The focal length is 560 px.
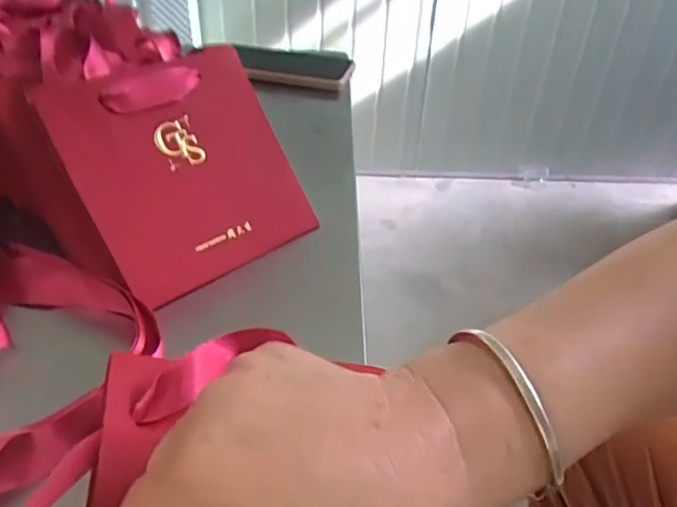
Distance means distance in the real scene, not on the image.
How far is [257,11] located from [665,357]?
5.173 feet

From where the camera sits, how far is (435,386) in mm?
178

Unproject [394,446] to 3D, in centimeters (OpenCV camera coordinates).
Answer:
(1.6, 5.5, 16.0)

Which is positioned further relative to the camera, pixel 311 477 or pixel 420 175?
pixel 420 175

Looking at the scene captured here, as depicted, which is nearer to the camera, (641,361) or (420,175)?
(641,361)

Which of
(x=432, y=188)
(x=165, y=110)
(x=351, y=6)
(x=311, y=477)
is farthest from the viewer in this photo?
(x=432, y=188)

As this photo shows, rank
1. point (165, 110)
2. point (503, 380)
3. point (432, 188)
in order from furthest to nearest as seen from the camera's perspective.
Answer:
point (432, 188)
point (165, 110)
point (503, 380)

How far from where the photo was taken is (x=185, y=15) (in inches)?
63.57

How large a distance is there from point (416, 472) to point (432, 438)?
0.011m

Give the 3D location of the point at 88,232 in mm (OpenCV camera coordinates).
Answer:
(-146, -12, 327)

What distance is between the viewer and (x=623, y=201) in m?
2.043

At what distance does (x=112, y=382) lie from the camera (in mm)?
242

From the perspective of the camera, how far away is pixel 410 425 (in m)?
0.166

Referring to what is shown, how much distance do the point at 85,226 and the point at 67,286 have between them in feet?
0.119

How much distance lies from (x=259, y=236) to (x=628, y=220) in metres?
1.941

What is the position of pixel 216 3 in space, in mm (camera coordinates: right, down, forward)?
(-347, -710, 1588)

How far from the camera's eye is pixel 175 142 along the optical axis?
361 mm

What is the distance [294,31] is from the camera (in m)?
1.602

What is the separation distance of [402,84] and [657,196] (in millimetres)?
1028

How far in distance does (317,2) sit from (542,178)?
1.065 m

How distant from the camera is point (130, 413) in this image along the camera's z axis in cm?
23.1

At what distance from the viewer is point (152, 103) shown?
355 mm
